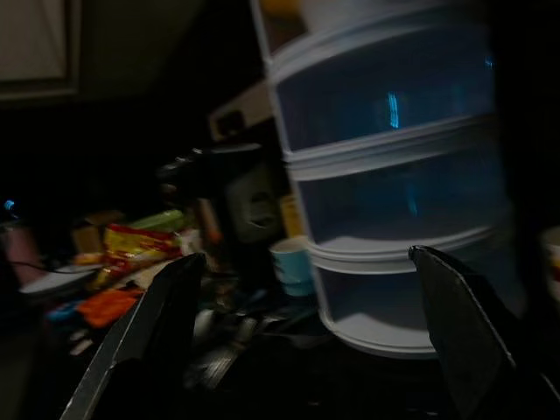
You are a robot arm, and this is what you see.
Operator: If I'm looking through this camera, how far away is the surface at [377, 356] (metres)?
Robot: 0.392 metres
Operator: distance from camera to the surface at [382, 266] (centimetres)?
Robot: 35.0 centimetres
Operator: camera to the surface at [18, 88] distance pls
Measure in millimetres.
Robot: 1016 millimetres
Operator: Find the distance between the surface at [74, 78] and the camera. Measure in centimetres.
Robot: 101.7 centimetres
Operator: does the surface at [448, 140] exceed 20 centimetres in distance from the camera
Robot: yes
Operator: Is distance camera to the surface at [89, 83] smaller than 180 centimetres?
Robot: yes
